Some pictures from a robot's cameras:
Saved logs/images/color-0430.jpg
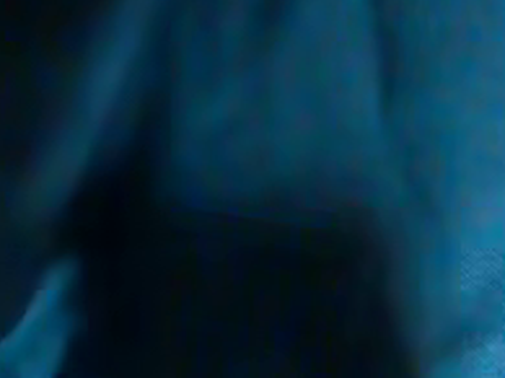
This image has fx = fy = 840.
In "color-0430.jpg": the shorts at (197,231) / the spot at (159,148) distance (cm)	1.1
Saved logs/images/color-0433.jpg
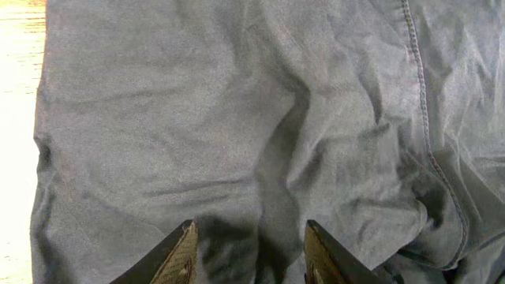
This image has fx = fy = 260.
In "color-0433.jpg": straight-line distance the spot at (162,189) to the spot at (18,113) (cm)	8.2
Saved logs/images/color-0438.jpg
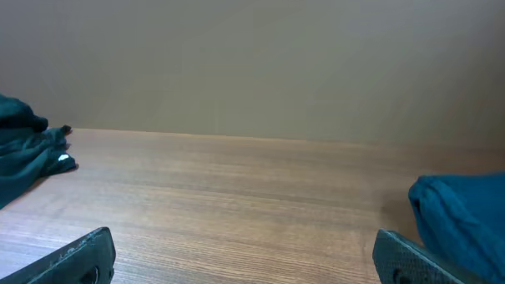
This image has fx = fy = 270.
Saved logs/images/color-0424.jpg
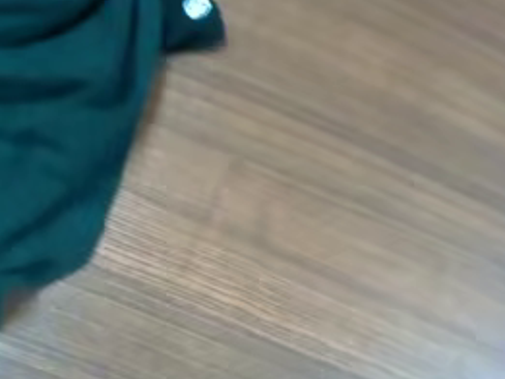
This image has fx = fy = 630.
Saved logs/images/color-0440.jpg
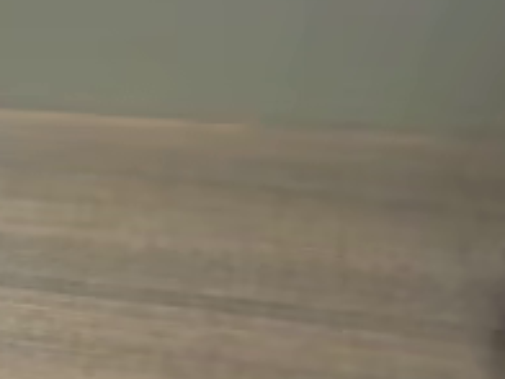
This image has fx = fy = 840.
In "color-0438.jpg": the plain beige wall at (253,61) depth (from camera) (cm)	57.4
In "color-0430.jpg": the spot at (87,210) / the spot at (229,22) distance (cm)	2.8
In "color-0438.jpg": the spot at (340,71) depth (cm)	55.1
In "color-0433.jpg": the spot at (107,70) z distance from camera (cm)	12.5
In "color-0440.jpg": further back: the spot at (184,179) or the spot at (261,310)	spot at (184,179)
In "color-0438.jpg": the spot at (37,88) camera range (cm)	71.1
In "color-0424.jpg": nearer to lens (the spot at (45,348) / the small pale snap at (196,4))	spot at (45,348)
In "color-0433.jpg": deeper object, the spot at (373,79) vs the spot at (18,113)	spot at (373,79)
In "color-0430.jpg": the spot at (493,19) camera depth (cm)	9.5
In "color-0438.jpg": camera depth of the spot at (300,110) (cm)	60.3
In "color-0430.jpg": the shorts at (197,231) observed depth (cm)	10.0
